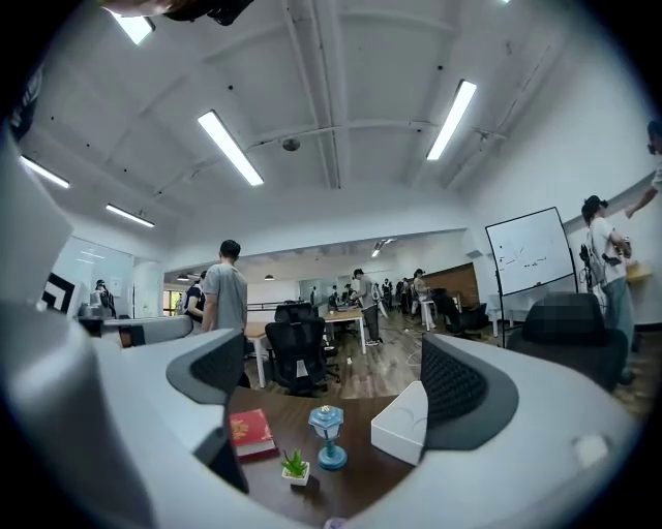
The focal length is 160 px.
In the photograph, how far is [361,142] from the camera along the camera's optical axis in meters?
2.117

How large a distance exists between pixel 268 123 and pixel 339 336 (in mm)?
4574

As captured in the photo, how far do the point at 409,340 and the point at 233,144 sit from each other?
163.24 inches

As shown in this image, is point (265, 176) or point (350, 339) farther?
point (350, 339)

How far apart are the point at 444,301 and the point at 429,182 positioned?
2.542m

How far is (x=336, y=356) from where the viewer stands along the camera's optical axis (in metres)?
2.525

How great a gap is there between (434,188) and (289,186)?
3158 millimetres

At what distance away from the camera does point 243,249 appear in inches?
119.38

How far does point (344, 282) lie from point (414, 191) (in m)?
3.385

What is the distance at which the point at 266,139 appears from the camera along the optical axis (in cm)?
195.1

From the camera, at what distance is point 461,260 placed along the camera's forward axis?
10.214 ft

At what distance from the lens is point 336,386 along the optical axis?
157.2cm

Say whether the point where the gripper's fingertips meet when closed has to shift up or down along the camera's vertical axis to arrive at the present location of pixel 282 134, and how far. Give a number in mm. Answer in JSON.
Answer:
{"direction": "up", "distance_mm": 1936}

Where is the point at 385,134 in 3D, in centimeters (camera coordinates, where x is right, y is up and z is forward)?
(82.9, 194.7, 196.3)

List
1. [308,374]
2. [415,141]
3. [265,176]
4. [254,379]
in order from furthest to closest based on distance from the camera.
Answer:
[265,176] → [415,141] → [254,379] → [308,374]

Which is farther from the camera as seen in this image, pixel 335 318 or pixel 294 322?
pixel 335 318

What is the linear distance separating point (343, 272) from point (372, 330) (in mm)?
2392

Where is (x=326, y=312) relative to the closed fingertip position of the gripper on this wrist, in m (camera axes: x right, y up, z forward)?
(-0.109, -1.102, 3.265)

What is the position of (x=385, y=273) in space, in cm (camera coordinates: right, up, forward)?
(178.4, -42.1, 503.1)

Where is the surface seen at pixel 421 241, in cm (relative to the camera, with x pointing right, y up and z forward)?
(298.3, 64.4, 476.1)

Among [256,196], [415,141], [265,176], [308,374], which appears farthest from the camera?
[256,196]

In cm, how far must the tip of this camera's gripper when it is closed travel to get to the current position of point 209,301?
120.6

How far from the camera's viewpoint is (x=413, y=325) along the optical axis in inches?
143.41

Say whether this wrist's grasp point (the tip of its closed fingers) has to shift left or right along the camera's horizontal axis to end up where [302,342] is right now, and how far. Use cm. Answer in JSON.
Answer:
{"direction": "left", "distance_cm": 23.3}

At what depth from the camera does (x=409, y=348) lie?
238.2 cm

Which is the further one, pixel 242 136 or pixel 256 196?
pixel 256 196

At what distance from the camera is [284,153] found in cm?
225.0
